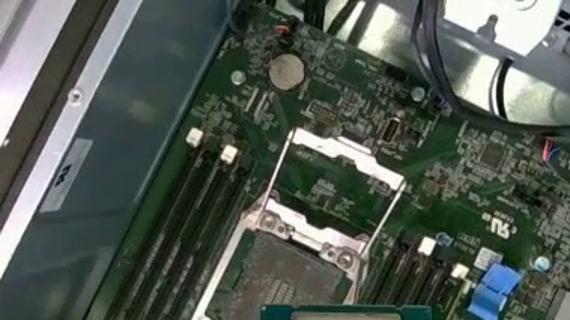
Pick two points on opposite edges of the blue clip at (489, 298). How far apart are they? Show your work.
Physical size ≈ 3.0 cm
Endpoints: (479, 319), (506, 268)
Apparent size = √((506 − 479)² + (319 − 268)²) = 58 px
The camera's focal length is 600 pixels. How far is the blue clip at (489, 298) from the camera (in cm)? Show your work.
Depth = focal length × physical size ÷ apparent size = 600 × 3.0 ÷ 58 = 31.0 cm
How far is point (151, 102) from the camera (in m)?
0.271
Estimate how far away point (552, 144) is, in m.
0.314
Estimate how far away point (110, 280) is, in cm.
32.8
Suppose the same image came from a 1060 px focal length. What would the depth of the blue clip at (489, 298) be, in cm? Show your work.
Depth = focal length × physical size ÷ apparent size = 1060 × 3.0 ÷ 58 = 54.8 cm
